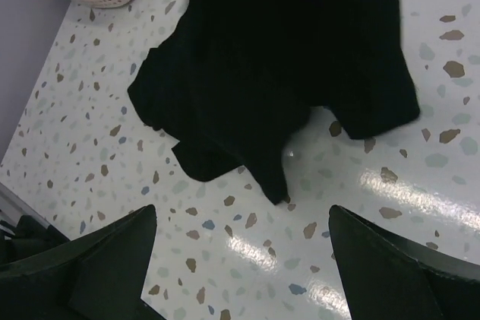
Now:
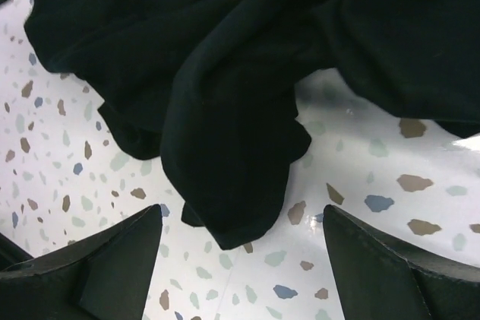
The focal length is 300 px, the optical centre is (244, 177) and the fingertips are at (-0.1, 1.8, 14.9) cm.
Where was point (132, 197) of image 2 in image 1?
[186, 214]
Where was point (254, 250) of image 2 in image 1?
[276, 256]
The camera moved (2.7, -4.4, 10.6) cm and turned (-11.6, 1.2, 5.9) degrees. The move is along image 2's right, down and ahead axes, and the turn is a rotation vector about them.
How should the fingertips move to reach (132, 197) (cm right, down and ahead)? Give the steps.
In image 1: (186, 214)
Lens distortion: small
Without the rotation = (186, 214) rotated by (11.6, -1.2, -5.9) degrees = (181, 159)
Parallax in x = 181 - 132 = 49 px
Pixels from centre = 181 - 244 = -63 px
Depth = (focal length · move right - pixels from centre · move ahead) / parallax = (300 · 2.7 - (-63) · 10.6) / 49 = (810 - (-667.8)) / 49 = 1477.8 / 49 = 30.2 cm
Right of the camera = (x - centre x) · depth / focal length = (132 - 244) · 30.2 / 300 = -11.3 cm
Down from the camera = (y - centre y) · depth / focal length = (197 - 177) · 30.2 / 300 = 2.0 cm
Offset = (right, down, depth) - fingertips = (-11.3, 2.0, 30.2) - (-0.1, 1.8, 14.9) = (-11.2, 0.2, 15.3) cm
Between the fingers? no
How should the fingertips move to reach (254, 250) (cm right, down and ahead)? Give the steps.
In image 1: (276, 256)
Lens distortion: small
Without the rotation = (276, 256) rotated by (11.6, -1.2, -5.9) degrees = (273, 190)
Parallax in y = 190 - 250 = -60 px
Pixels from centre = 190 - 177 = 13 px
Depth = (focal length · move down - pixels from centre · move ahead) / parallax = (300 · (-4.4) - 13 · 10.6) / (-60) = (-1320 - 137.8) / (-60) = -1457.8 / (-60) = 24.3 cm
Right of the camera = (x - centre x) · depth / focal length = (254 - 244) · 24.3 / 300 = 0.8 cm
Down from the camera = (y - centre y) · depth / focal length = (250 - 177) · 24.3 / 300 = 5.9 cm
Offset = (right, down, depth) - fingertips = (0.8, 5.9, 24.3) - (-0.1, 1.8, 14.9) = (0.9, 4.1, 9.4) cm
Between the fingers? no
